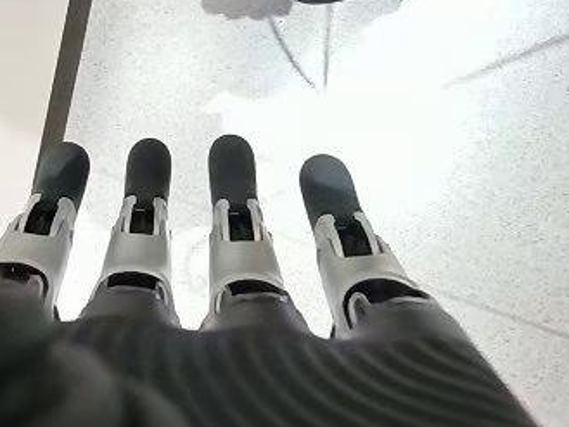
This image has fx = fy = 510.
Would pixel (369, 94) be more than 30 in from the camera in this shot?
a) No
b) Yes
a

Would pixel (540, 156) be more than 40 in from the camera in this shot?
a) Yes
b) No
b

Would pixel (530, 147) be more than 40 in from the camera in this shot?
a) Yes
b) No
b

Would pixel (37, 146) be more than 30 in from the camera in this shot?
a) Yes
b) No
b

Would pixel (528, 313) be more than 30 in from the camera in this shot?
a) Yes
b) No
b

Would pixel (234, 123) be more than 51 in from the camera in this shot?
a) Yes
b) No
b

